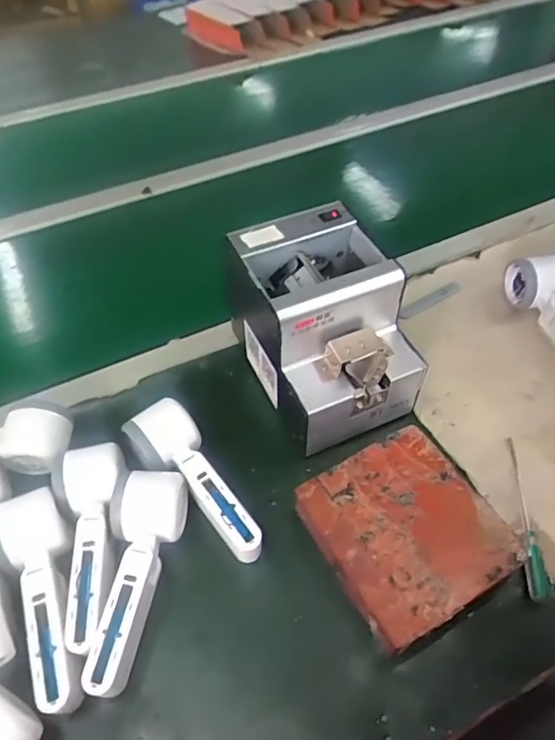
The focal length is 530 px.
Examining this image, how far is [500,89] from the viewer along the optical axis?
3.280 feet

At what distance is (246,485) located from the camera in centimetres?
49.3

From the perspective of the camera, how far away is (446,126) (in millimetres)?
1027

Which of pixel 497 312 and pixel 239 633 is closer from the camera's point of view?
pixel 239 633

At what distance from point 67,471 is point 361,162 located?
2.707 feet

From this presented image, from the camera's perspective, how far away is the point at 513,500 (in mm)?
481

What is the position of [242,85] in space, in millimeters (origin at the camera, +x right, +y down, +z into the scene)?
(-79, -639, 1188)

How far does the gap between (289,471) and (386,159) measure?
0.784 m

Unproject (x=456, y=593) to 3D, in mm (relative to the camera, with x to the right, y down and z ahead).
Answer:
(133, 165, 392)

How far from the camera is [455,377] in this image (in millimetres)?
570

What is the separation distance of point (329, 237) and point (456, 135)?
29.24 inches

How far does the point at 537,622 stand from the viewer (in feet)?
1.355

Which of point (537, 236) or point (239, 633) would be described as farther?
point (537, 236)

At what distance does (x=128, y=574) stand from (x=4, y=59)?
4.974ft

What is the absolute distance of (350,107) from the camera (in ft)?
4.998

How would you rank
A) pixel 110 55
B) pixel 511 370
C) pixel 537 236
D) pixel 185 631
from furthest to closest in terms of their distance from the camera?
1. pixel 110 55
2. pixel 537 236
3. pixel 511 370
4. pixel 185 631

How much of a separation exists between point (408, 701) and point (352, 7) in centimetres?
146.6

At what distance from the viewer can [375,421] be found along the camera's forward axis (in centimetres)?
51.5

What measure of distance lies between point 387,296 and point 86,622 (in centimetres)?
35.7

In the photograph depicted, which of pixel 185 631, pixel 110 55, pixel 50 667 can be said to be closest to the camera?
pixel 50 667

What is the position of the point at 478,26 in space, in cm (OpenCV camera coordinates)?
(54.4, -92.6, 143.0)

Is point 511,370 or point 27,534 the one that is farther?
point 511,370

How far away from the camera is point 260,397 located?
544 mm
